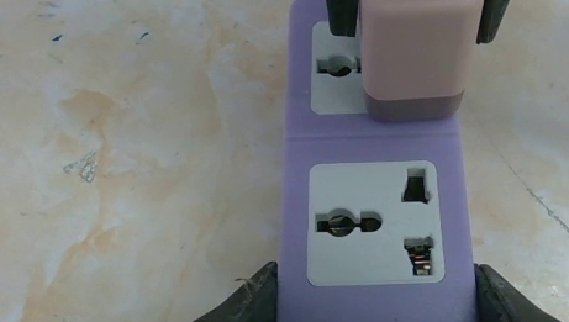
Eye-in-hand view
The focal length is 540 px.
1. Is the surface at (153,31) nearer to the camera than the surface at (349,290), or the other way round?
surface at (349,290)
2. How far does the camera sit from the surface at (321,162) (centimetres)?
14.3
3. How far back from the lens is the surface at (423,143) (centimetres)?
14.0
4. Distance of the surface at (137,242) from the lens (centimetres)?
17.9
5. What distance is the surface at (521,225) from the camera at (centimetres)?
15.6
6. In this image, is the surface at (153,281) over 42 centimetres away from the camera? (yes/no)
no
